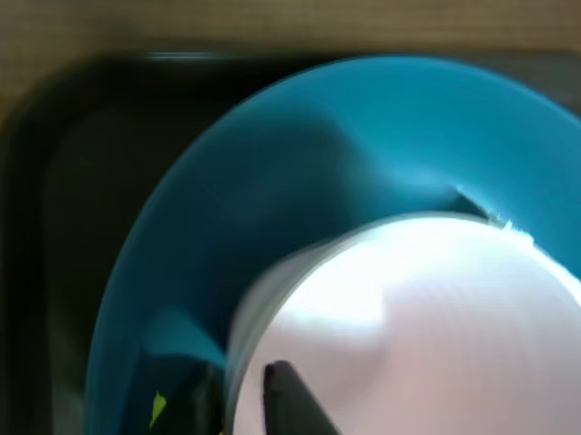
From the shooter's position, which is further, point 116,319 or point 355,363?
point 355,363

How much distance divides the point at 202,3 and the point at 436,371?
16.2cm

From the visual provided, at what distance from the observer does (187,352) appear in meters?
0.142

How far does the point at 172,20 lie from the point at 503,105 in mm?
128

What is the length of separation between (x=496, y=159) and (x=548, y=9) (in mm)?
124

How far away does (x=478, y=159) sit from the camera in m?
0.187

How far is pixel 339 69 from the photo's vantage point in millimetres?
149

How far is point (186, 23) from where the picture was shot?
0.193 m

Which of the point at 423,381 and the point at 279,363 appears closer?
the point at 279,363

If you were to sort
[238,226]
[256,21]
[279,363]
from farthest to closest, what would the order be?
[256,21], [238,226], [279,363]

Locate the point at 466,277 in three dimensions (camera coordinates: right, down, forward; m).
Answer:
(0.044, 0.015, 0.128)

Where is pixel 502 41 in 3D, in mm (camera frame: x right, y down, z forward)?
(101, -85, 244)

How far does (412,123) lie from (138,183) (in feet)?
0.328

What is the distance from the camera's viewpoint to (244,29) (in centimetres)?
20.1

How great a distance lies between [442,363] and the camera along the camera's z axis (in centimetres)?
13.5

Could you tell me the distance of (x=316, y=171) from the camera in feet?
0.571

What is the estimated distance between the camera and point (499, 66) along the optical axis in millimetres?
233

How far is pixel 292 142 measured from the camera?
16.1cm

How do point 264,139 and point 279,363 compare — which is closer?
point 279,363

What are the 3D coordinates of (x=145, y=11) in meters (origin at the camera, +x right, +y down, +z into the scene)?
(-0.058, -0.083, 0.188)

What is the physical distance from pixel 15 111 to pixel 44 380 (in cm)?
9.4

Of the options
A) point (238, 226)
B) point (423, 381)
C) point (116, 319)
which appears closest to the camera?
point (116, 319)

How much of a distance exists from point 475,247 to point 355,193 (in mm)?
68
